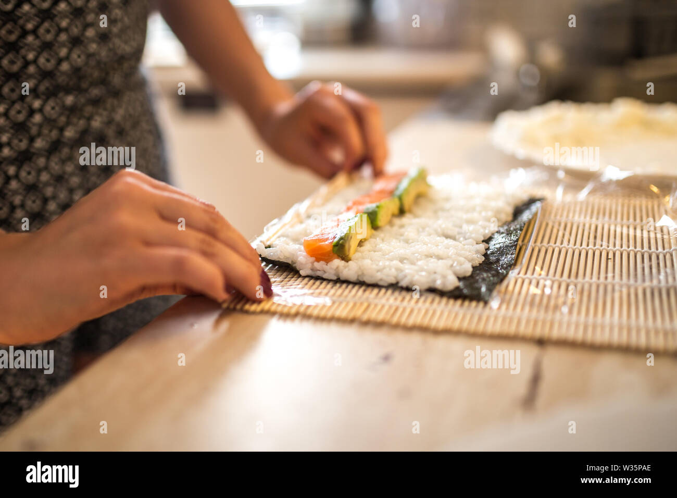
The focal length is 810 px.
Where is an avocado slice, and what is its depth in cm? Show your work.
Pixel: (352, 236)
Edge pixels: (337, 256), (367, 214)
Span in pixels = sqrt((367 - 337)^2 + (256 - 214)^2) = 52 px
Physical span: about 3.2 cm
Depth = focal length * physical span / span in pixels = 810 * 3.2 / 52 = 49.8 cm
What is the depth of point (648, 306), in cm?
46.2
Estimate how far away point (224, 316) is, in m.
0.478
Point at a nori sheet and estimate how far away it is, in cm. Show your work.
Pixel: (491, 261)
Edge pixels: (263, 259), (539, 207)
Span in pixels = sqrt((539 - 263)^2 + (259 - 207)^2) = 281 px
Physical span: about 17.7 cm
Depth = focal length * physical span / span in pixels = 810 * 17.7 / 281 = 51.0 cm
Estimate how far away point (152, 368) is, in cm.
43.6
